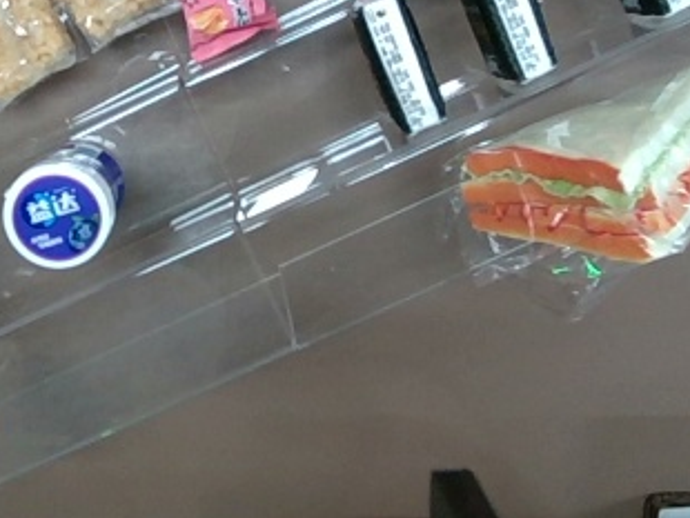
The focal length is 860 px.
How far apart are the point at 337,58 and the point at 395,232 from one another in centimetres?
13.0

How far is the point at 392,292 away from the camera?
0.635 meters

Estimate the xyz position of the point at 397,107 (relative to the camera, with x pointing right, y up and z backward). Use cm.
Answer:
(2.7, 8.2, -46.1)

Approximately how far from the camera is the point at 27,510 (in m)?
0.646

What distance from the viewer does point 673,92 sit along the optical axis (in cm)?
42.3

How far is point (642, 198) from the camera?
369mm

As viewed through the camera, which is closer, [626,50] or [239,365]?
[626,50]

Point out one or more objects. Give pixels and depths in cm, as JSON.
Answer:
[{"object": "wrapped sandwich", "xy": [604, 167], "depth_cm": 36.7}]

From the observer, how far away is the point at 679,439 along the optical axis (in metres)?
0.696

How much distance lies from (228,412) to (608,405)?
286mm

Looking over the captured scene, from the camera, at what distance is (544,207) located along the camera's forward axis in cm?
41.3

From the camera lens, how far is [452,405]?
66.6 centimetres

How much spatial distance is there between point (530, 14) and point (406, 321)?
265mm

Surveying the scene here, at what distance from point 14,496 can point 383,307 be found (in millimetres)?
315

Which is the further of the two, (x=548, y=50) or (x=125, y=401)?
(x=125, y=401)

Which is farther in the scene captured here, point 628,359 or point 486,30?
point 628,359

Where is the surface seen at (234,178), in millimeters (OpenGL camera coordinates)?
(-78, 57, -596)

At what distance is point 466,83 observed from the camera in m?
0.560
